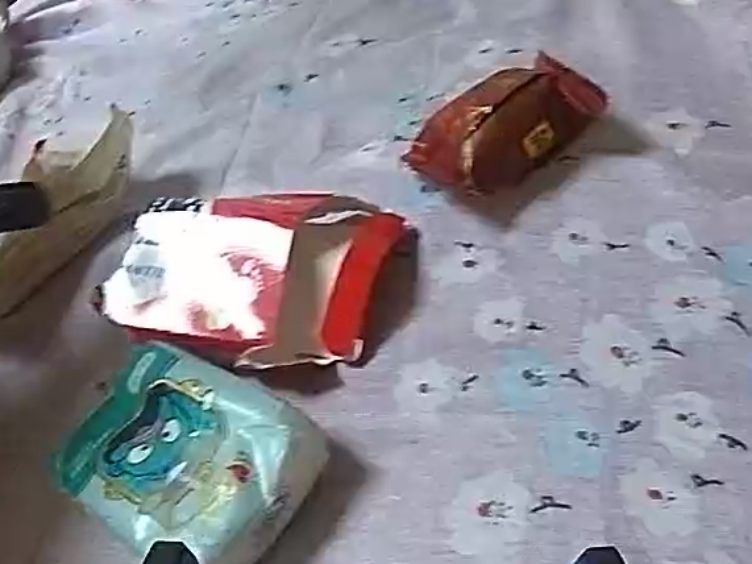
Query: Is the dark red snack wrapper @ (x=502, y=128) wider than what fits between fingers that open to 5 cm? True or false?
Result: False.
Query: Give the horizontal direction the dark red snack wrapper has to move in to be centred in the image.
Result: Left.
